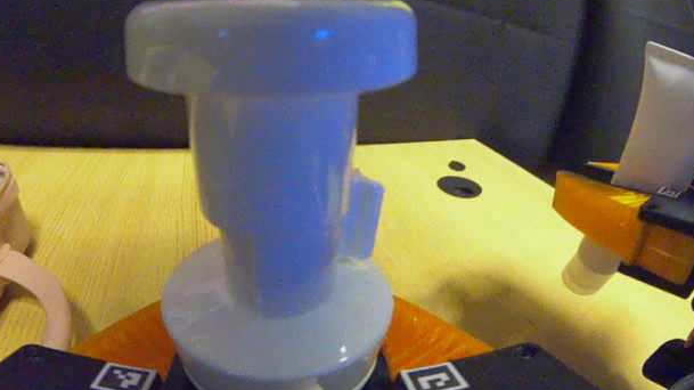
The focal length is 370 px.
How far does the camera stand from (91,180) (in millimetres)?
322

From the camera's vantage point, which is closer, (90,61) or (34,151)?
(90,61)

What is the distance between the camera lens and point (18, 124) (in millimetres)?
318

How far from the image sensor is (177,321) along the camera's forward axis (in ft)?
0.26

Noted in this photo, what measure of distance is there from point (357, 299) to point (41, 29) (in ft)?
1.28

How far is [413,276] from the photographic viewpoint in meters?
0.30

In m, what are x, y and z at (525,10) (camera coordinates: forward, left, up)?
(0.440, -0.283, 0.286)

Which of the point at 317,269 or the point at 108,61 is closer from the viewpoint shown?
the point at 317,269

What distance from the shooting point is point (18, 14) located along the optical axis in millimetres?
209

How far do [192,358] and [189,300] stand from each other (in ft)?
0.06

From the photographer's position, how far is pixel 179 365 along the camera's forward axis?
0.09 m

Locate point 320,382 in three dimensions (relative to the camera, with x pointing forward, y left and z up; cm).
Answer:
(7.5, 0.4, -5.0)

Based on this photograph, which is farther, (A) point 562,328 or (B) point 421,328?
(A) point 562,328

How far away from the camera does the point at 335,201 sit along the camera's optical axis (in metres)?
0.07

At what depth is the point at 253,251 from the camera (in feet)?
0.22

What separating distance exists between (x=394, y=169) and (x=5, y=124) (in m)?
0.51

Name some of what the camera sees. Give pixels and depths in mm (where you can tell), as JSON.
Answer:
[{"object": "white tube", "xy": [676, 122]}, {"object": "white pump bottle", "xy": [275, 212], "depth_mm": 61}, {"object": "wooden table", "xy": [122, 212], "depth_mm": 295}]
